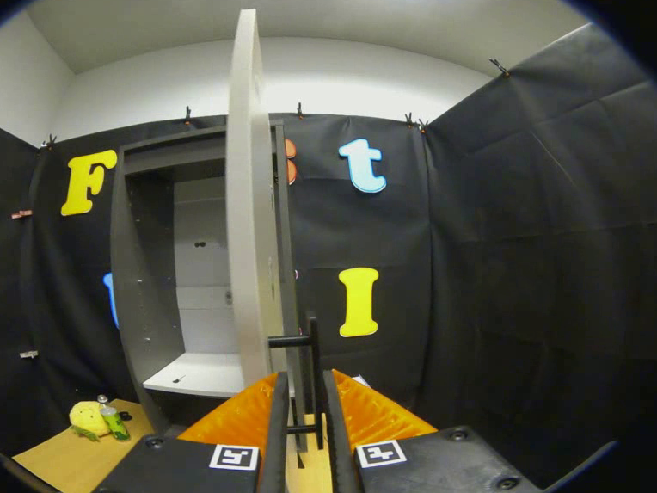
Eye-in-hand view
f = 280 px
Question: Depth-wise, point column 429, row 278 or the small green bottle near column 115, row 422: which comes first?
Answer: The small green bottle near column 115, row 422

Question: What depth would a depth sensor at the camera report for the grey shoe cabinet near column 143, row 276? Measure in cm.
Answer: 53.0 centimeters

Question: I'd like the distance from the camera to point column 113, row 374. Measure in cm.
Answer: 69.6 centimeters

